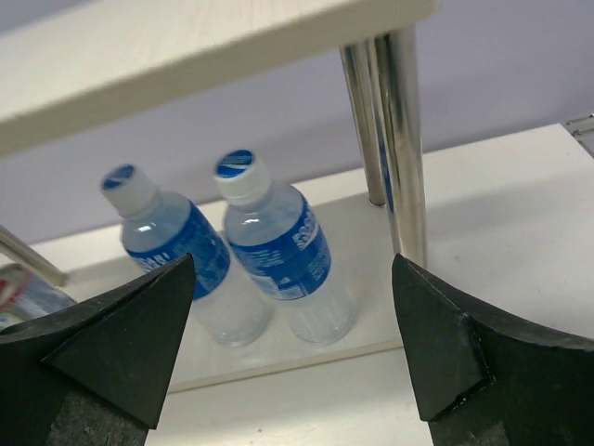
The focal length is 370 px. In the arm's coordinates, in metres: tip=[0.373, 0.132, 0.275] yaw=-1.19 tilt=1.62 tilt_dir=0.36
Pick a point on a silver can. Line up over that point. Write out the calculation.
Silver can: pixel (28, 296)
Where the gripper would land: (383, 431)
Gap right in the image ≈ -0.281 m
Gap up in the image ≈ 0.083 m
Image right, in the arm's axes = (cos(yaw), sin(yaw)) = (cos(-1.19), sin(-1.19)) = (0.372, -0.928)
Image up, in the arm's axes = (-sin(yaw), cos(yaw)) = (0.928, 0.372)
Move = gap right * image right + gap up * image up = -0.281 * (0.372, -0.928) + 0.083 * (0.928, 0.372) = (-0.028, 0.292) m
Goal = tip + move = (0.373, 0.132) + (-0.028, 0.292) = (0.345, 0.424) m
Length of the move = sqrt((-0.028)^2 + 0.292^2) = 0.293 m
Lined up to begin with (within 0.02 m)? 0.293 >= 0.02, so no
